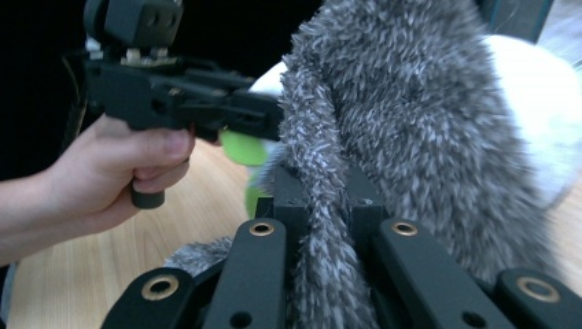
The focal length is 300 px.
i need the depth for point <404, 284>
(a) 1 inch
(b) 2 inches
(b) 2 inches
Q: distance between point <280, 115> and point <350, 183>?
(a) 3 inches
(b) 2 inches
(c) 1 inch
(a) 3 inches
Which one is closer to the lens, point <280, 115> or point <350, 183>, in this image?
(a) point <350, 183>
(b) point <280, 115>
(a) point <350, 183>
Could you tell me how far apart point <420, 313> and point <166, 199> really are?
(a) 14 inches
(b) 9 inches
(a) 14 inches
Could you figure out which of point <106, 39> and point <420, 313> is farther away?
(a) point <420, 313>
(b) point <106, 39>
(b) point <106, 39>
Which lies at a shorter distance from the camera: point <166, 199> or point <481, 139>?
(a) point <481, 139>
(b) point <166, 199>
(a) point <481, 139>
